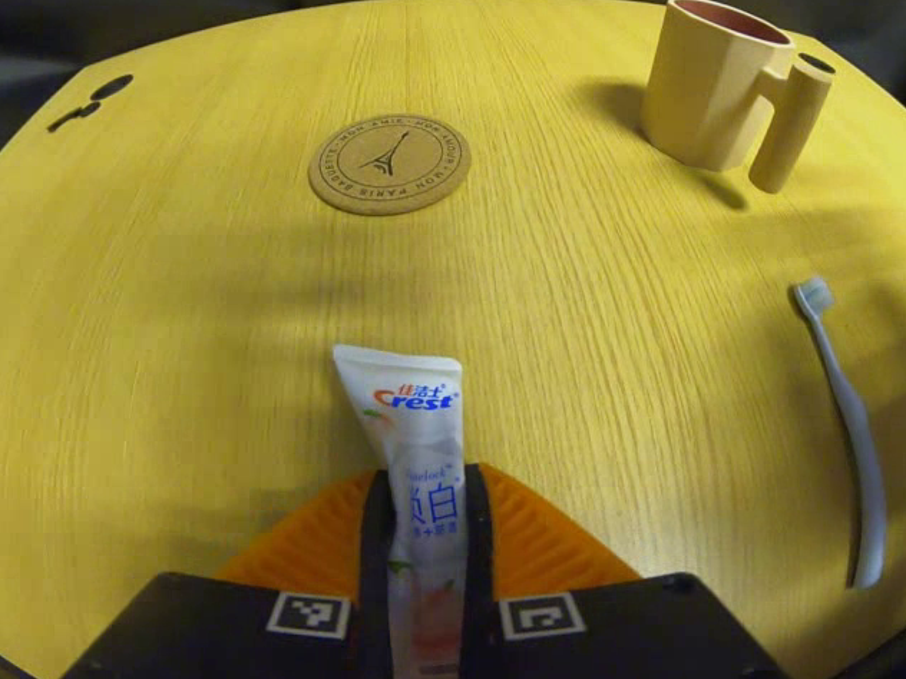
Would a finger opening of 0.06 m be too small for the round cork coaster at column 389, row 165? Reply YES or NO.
YES
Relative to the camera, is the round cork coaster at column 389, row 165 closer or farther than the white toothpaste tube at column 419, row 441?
farther
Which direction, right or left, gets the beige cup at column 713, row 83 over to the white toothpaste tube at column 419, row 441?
left
